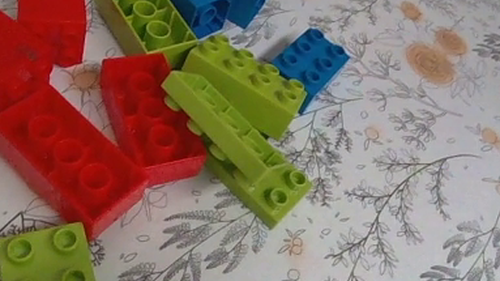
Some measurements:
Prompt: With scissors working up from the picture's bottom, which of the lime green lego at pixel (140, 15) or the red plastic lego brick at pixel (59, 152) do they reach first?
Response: the red plastic lego brick

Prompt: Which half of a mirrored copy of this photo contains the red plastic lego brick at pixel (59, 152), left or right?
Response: right

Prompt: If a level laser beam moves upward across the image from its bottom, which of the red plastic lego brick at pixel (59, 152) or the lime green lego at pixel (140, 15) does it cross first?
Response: the red plastic lego brick

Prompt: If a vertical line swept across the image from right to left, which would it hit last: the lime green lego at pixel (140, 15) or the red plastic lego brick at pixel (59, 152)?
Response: the red plastic lego brick

